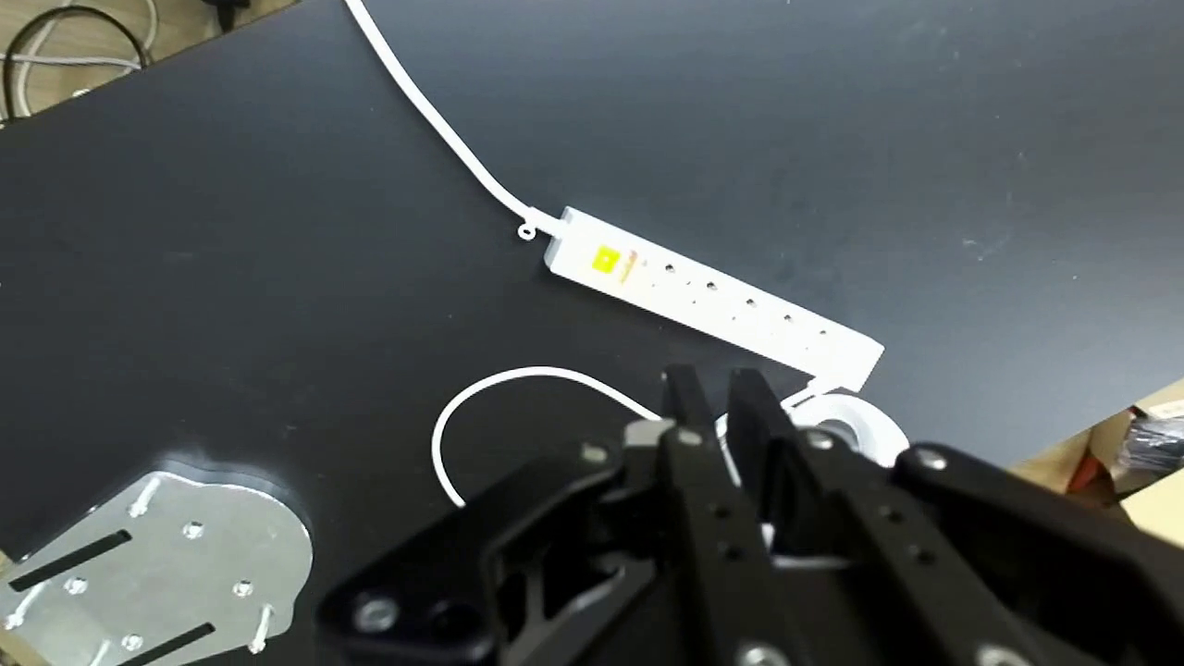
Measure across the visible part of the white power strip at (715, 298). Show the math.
Real size ≈ 5.3 cm
Endpoints: (702, 331), (726, 274)
Size in the image = sqrt((726 - 702)^2 + (331 - 274)^2) = 62 px
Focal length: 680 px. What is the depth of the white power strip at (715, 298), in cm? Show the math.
Depth = focal length * real size / size in the image = 680 * 5.3 / 62 = 58.1 cm
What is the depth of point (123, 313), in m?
0.50
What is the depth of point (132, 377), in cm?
51.7
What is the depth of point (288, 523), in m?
0.57
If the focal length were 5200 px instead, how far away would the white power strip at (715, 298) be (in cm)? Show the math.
Depth = focal length * real size / size in the image = 5200 * 5.3 / 62 = 444.5 cm
